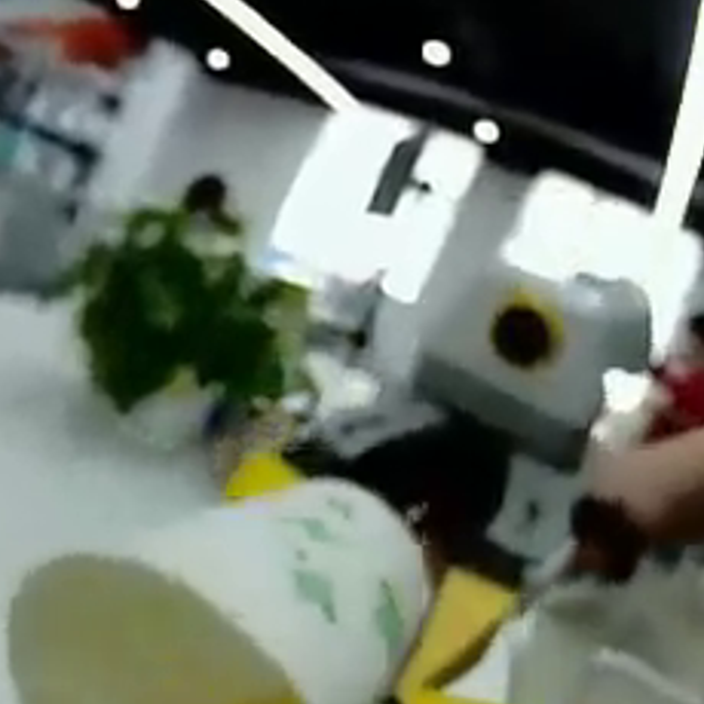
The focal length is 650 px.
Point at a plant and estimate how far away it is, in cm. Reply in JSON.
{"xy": [176, 307], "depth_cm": 73.8}
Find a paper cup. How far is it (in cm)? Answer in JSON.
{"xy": [258, 635], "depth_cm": 9.1}
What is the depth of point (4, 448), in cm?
68.2
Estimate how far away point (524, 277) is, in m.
0.23
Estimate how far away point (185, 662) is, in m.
0.09
